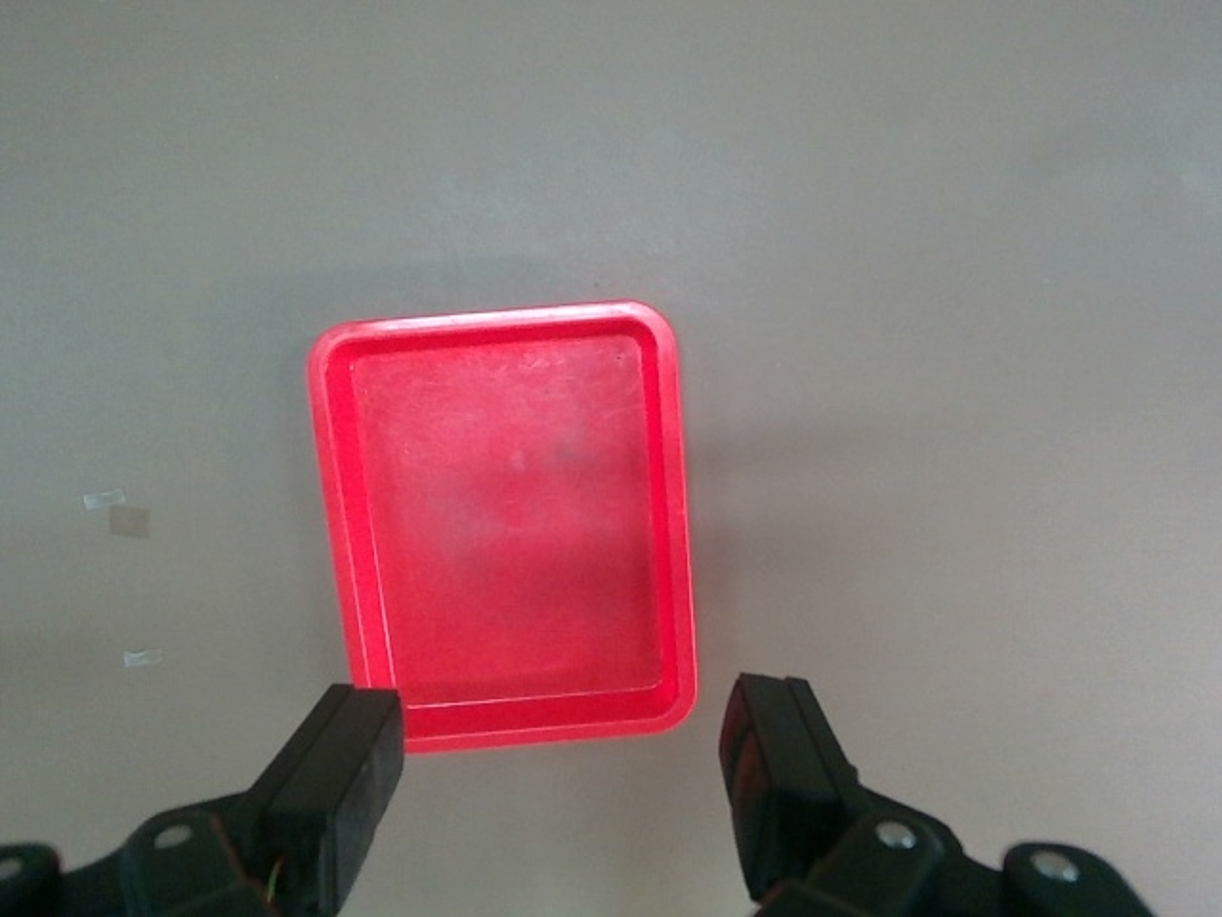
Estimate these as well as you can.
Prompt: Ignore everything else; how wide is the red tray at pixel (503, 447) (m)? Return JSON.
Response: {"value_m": 0.265}

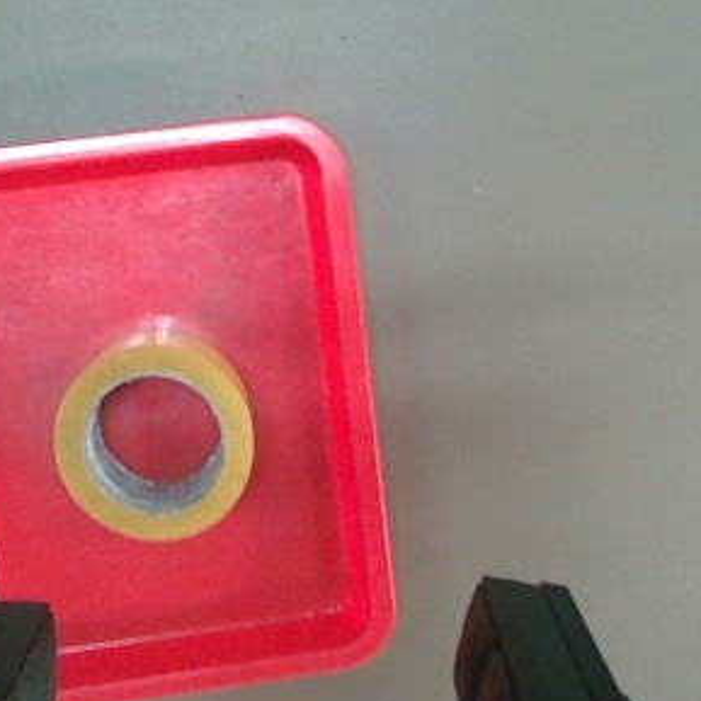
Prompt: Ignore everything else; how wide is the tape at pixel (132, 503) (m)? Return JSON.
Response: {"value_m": 0.111}

